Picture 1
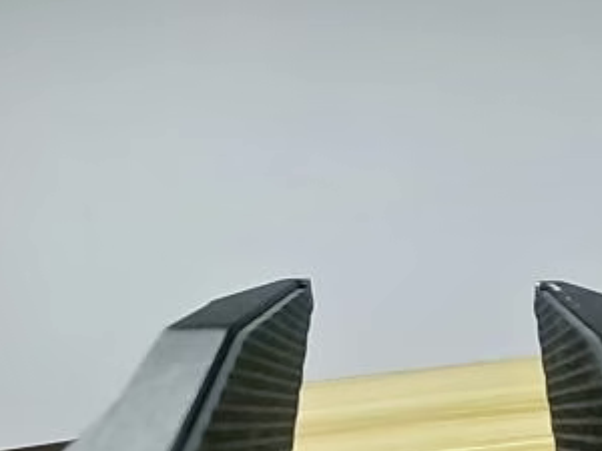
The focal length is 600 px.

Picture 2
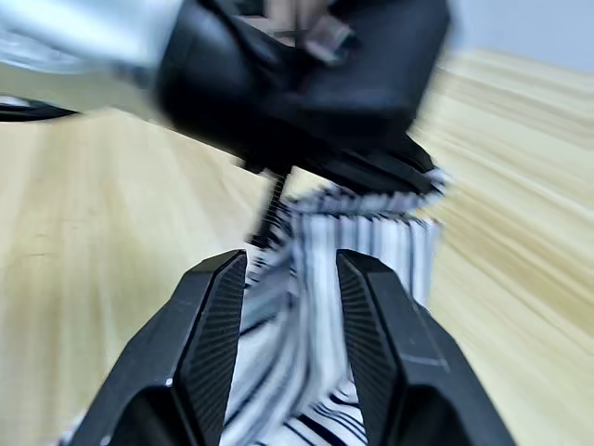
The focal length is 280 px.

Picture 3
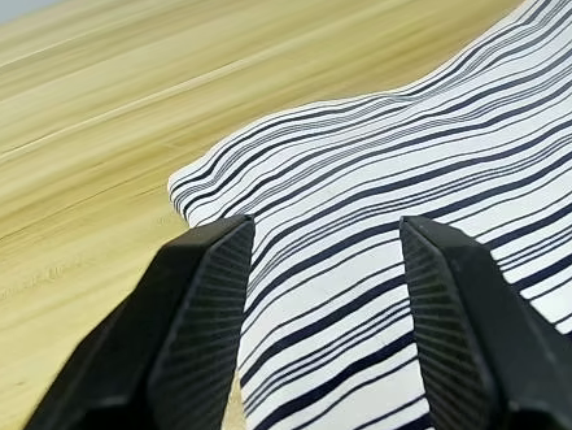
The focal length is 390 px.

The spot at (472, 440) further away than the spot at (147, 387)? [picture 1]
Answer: Yes
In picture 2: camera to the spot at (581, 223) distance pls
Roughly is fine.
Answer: 244 mm
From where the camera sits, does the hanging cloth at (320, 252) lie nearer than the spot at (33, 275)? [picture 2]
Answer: Yes
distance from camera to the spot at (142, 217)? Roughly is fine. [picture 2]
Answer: 250 mm
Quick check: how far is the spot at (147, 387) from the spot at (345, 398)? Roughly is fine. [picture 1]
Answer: 799 mm
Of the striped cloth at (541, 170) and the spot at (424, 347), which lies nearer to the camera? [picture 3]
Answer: The spot at (424, 347)
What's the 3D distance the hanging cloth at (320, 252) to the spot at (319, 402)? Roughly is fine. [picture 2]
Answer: 72 mm
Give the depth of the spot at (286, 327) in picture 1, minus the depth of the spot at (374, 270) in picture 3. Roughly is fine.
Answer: -60 mm
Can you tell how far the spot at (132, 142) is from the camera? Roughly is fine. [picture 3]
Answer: 291 mm
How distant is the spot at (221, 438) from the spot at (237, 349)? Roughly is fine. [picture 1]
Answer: 11 mm
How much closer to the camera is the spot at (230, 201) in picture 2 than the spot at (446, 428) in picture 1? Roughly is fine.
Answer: 392 mm
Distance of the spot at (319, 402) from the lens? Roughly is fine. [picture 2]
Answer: 136 mm
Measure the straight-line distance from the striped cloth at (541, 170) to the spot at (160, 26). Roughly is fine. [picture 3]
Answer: 441 mm
